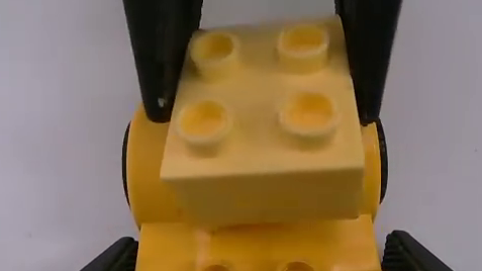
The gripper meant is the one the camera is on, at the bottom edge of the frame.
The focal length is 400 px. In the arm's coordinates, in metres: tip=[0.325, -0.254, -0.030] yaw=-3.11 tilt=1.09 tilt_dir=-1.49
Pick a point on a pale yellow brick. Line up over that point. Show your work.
Pale yellow brick: at (267, 116)
Where the gripper would land: (262, 258)
Error right in the picture ~ 0.005 m
Error up in the picture ~ 0.011 m
Picture right, in the arm's axes = (cos(yaw), sin(yaw)) = (cos(-3.11), sin(-3.11)) = (-1.000, -0.032)
Picture up, in the arm's axes = (-sin(yaw), cos(yaw)) = (0.032, -1.000)
Move = error right * picture right + error up * picture up = 0.005 * (-1.000, -0.032) + 0.011 * (0.032, -1.000) = (-0.005, -0.011) m
New position = tip + move = (0.325, -0.254) + (-0.005, -0.011) = (0.320, -0.265) m
Length of the move = sqrt((-0.005)**2 + (-0.011)**2) = 0.012 m
Lined up before moving (within 0.02 m)? 0.012 < 0.02, so yes
